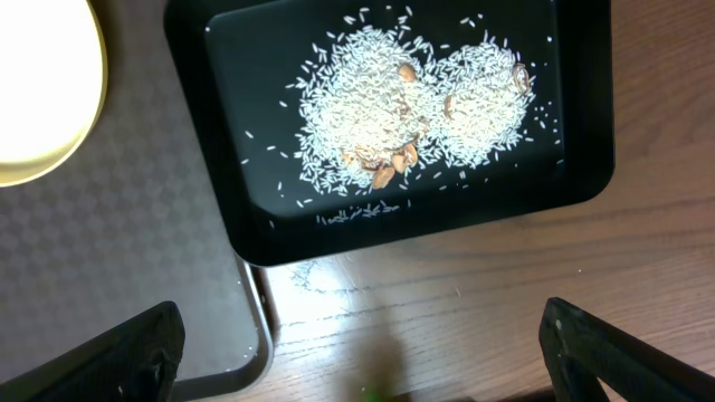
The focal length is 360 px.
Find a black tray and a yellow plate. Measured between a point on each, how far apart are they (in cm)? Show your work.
Black tray: at (239, 40), depth: about 25.5 cm
Yellow plate: at (53, 66), depth: about 25.2 cm
Difference in the image plane: about 13.2 cm
Depth difference = 25.5 - 25.2 = 0.3 cm
Distance = sqrt(difference in the image plane^2 + depth difference^2) = sqrt(13.2^2 + 0.3^2) = 13.2 cm
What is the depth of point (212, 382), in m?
0.320
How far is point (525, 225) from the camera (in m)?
0.300
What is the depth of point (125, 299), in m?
0.302
